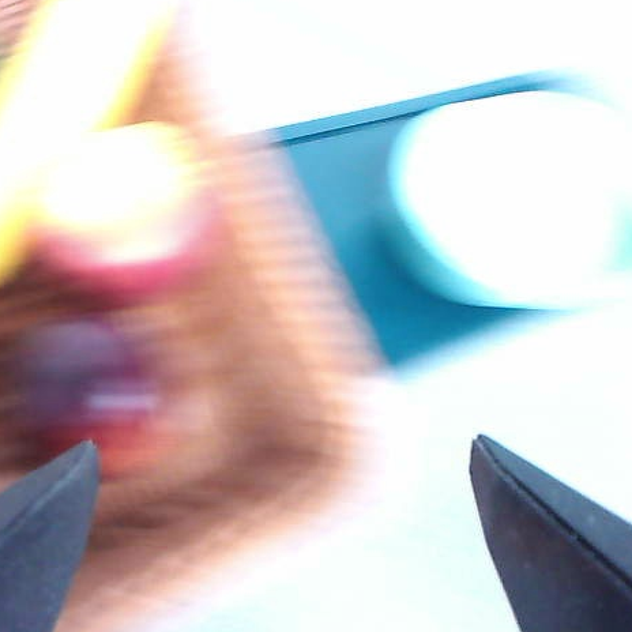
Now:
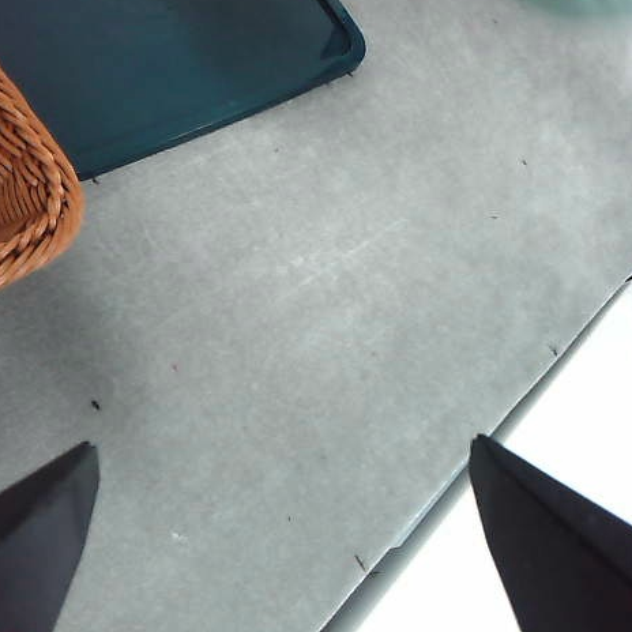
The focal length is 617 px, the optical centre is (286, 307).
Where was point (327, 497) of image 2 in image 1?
out of view
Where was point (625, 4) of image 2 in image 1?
out of view
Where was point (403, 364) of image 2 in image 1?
out of view
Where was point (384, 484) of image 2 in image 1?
out of view
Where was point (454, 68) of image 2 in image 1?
out of view
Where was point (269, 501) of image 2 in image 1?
out of view
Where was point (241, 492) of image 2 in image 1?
out of view
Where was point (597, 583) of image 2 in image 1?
on the gripper
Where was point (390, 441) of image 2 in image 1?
out of view
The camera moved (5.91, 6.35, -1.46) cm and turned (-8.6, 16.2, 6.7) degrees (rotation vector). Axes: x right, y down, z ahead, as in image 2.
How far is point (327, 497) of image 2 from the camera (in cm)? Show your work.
Match in image 1: out of view, so can't triangulate
Depth by eye ~ 33.1 cm
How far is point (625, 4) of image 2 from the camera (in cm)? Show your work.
Match in image 1: out of view, so can't triangulate
Depth by eye ~ 68.1 cm
